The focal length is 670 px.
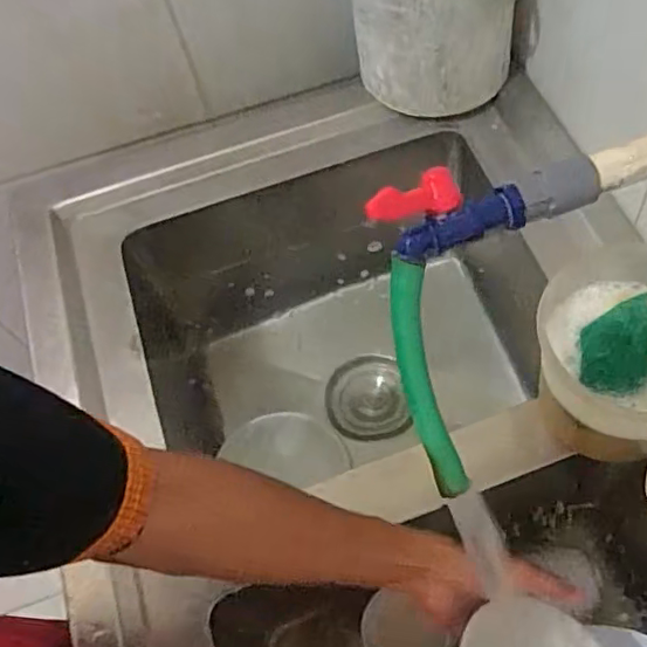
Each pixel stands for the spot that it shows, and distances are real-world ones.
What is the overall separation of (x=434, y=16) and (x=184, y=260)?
1.239 ft

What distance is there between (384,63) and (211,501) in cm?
51.6

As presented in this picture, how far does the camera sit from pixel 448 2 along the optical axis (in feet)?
2.142

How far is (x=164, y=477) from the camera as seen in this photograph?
16.48 inches

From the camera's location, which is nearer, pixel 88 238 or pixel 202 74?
pixel 88 238

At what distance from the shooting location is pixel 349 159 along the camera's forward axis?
790mm

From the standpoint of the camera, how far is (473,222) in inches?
15.66

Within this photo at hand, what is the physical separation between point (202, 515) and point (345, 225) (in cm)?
48.0

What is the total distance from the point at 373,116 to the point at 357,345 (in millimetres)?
280

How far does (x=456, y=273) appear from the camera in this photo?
35.03 inches

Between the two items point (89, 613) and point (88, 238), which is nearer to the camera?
point (89, 613)

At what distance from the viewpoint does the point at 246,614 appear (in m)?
0.726

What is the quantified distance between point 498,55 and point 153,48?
38.8 cm

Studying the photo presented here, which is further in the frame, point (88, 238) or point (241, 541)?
point (88, 238)

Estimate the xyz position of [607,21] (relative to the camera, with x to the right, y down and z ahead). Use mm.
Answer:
(322, -338, 743)

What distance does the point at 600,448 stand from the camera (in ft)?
1.787

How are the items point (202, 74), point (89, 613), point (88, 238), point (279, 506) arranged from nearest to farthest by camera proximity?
1. point (279, 506)
2. point (89, 613)
3. point (88, 238)
4. point (202, 74)

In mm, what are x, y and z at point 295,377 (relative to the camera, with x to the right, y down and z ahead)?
(-33, 73, 879)

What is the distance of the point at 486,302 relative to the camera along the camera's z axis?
0.851m

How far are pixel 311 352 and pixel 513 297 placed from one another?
0.270m

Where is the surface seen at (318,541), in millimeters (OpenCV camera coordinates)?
(-2, 158, 473)

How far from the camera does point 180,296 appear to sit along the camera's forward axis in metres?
0.831

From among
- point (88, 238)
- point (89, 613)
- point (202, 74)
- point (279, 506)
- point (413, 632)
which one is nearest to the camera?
point (279, 506)
